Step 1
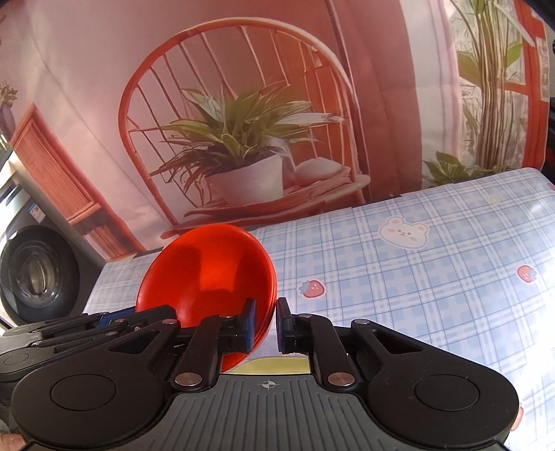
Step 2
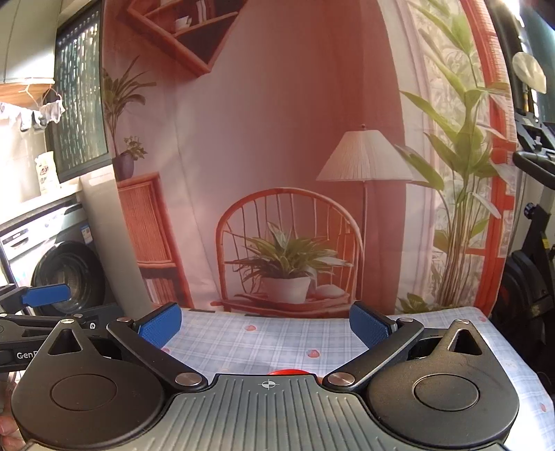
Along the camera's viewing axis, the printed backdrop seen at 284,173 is 0.612 m out.
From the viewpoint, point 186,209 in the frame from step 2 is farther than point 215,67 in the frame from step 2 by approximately 0.169 m.
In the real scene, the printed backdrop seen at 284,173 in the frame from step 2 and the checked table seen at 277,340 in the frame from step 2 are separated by 0.397 m, point to point.
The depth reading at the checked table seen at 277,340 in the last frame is 0.576 m.
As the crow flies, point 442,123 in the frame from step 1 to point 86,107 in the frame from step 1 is 0.638 m.
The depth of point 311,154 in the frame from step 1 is 0.424 m.
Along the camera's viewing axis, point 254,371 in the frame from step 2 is 0.490 m out.
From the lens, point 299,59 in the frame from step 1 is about 0.301 m away.
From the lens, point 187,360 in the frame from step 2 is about 0.535 m away.
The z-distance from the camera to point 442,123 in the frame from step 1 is 0.346 m.
